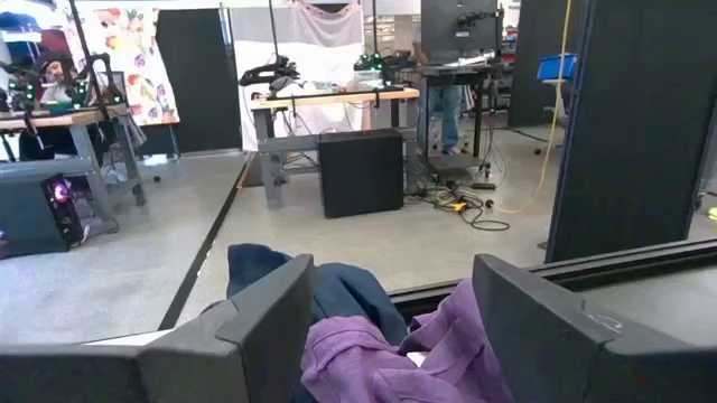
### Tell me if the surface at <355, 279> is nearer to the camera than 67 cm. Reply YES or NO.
YES.

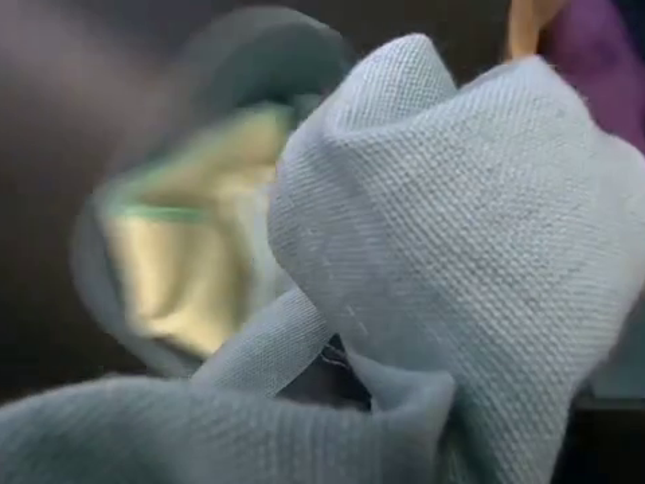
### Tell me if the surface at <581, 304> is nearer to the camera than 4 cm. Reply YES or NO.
NO.

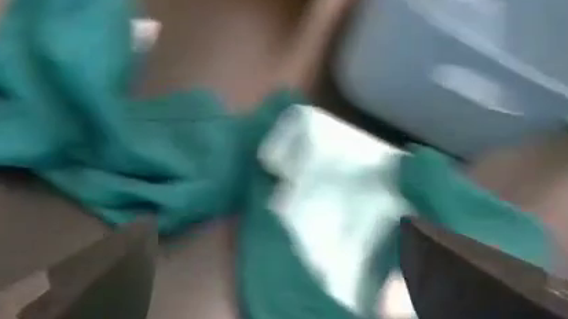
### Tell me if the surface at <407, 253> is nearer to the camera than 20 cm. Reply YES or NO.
YES.

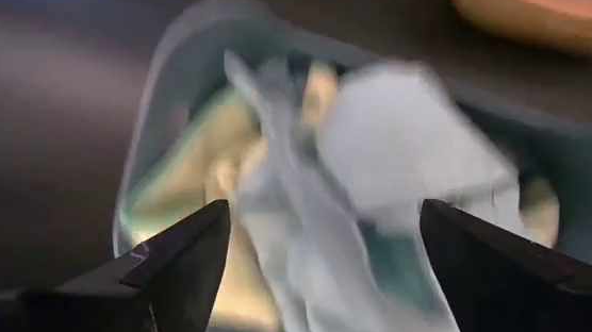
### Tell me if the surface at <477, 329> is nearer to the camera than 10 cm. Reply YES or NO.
YES.

